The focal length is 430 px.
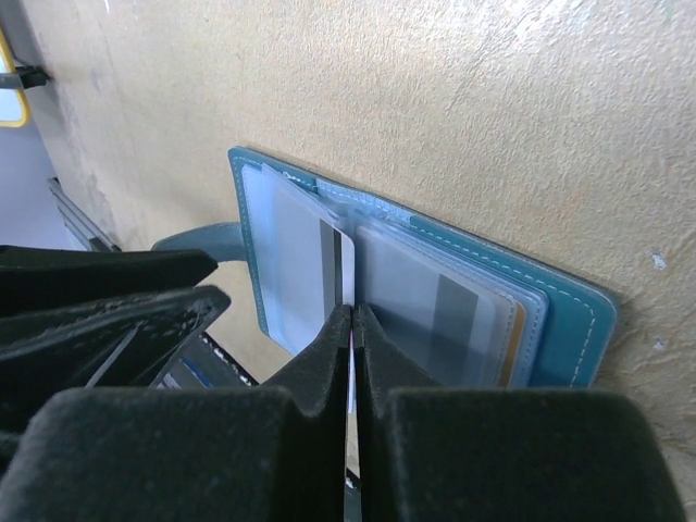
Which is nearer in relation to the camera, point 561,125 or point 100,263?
point 561,125

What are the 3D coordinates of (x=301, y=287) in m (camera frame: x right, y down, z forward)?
(-0.022, 0.009, 0.180)

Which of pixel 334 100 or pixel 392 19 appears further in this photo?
pixel 334 100

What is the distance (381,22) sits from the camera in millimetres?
111

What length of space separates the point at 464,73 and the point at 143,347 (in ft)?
0.482

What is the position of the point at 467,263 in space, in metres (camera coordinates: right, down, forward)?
(0.030, -0.001, 0.115)

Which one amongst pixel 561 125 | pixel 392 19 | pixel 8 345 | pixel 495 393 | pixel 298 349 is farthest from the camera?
pixel 298 349

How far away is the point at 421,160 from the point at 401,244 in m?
0.025

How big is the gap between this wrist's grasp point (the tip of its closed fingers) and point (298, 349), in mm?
67

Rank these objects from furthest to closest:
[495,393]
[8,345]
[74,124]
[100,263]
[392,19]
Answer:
[74,124] → [100,263] → [8,345] → [392,19] → [495,393]

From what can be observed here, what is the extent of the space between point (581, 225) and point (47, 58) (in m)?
0.470

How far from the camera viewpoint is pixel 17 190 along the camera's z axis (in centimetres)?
61.2

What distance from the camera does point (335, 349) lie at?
100 mm

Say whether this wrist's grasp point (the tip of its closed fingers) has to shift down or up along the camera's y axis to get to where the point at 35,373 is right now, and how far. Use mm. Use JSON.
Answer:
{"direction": "down", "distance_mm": 21}

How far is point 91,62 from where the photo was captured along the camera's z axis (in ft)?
0.966

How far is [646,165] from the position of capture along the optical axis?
0.080 m

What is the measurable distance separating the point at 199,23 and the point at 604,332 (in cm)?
18.5

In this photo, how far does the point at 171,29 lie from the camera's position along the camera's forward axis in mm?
195

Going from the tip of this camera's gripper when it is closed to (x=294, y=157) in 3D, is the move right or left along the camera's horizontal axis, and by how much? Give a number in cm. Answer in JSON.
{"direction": "left", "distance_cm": 2.2}

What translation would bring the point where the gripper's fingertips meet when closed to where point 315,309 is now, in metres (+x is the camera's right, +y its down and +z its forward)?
(-0.015, 0.002, 0.028)

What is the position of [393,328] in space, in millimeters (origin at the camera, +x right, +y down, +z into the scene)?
(13, 21, 144)

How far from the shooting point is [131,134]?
292 mm

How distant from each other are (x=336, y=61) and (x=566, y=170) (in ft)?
0.246

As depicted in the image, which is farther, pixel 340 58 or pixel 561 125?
pixel 340 58

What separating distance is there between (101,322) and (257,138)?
0.300ft

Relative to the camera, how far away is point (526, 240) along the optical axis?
0.104 meters

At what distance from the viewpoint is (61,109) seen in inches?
16.39
